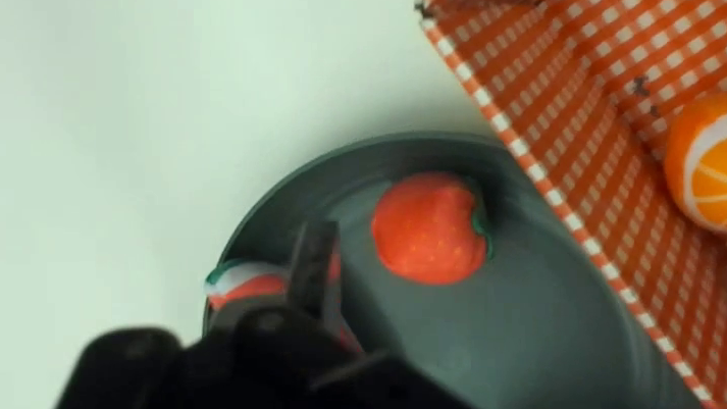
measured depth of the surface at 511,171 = 34 centimetres
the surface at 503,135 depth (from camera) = 26 centimetres
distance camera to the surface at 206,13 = 38 centimetres
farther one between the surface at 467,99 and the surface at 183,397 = the surface at 467,99
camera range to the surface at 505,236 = 37 centimetres
